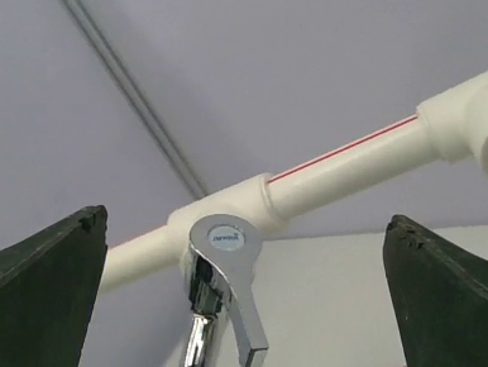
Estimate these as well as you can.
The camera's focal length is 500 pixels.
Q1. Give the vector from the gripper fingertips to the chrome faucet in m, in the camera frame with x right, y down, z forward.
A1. (-0.007, 0.014, 0.045)

